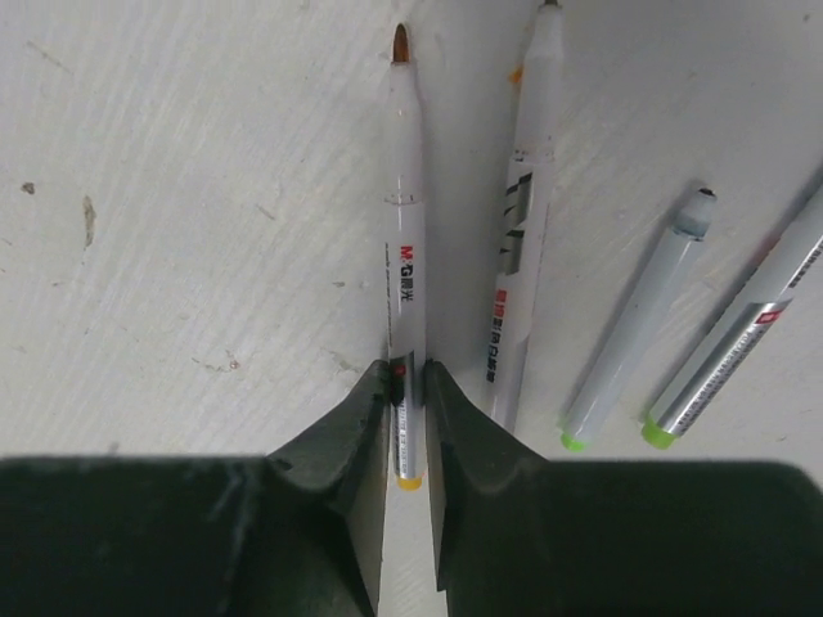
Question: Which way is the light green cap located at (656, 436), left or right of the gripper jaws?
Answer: Right.

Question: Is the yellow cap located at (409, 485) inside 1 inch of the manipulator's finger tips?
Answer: No.

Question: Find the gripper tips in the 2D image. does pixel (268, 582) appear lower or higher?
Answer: Lower.

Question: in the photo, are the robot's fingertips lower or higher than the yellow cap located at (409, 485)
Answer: Higher.

